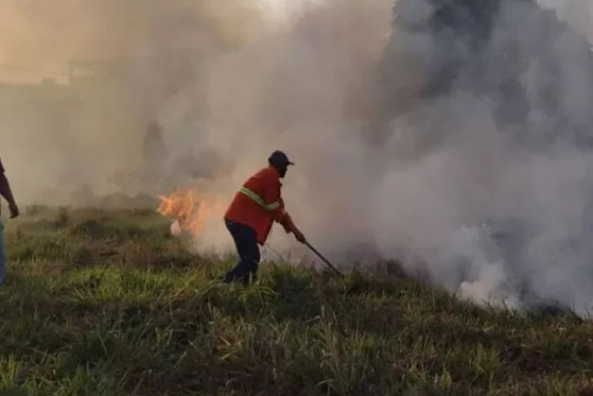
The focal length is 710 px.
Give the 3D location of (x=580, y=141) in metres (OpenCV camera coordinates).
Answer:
(4.78, -0.95, 11.73)

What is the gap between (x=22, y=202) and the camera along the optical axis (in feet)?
61.1

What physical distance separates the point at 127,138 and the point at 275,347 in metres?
16.0

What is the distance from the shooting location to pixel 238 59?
12917 mm

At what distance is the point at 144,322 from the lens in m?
5.37

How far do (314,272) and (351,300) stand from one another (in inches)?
42.3

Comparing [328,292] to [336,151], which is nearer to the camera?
[328,292]

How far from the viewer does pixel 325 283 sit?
7050 mm

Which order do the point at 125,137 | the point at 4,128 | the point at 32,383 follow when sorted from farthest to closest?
1. the point at 4,128
2. the point at 125,137
3. the point at 32,383

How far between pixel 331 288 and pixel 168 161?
32.4 feet

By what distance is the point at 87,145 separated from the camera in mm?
21866

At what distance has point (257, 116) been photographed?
1208cm

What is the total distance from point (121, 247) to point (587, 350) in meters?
6.81

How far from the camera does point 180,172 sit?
14890mm

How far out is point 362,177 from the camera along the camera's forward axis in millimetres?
10800

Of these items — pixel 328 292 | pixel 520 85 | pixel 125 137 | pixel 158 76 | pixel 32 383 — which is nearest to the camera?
pixel 32 383

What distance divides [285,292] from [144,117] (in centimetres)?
1197

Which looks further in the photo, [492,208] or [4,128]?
[4,128]

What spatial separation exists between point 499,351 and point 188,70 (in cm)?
1112

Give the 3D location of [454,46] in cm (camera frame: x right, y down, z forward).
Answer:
(288, -276, 1278)

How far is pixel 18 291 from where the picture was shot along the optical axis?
6.27m

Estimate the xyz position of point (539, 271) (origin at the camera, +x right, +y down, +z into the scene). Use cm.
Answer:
(281, 85, 808)

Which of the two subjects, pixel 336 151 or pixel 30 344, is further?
pixel 336 151
